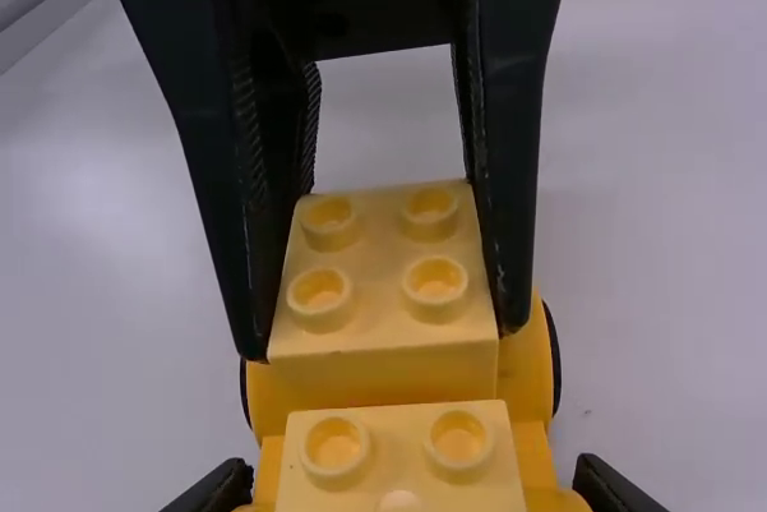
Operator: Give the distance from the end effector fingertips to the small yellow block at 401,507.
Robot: The small yellow block at 401,507 is 0.04 metres away.
